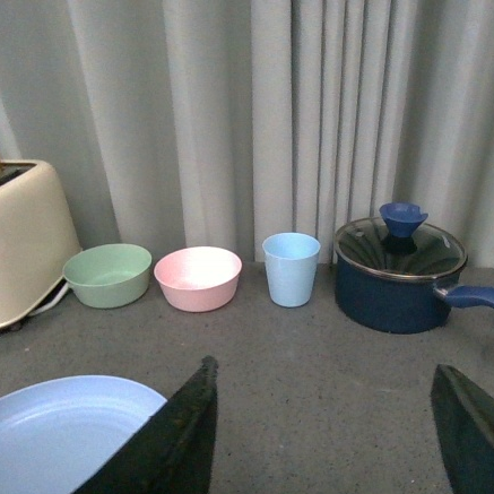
### Before the grasp: does the pink bowl at (198, 277) fit within a 54 millimetres grip aperture? Reply YES or NO.
NO

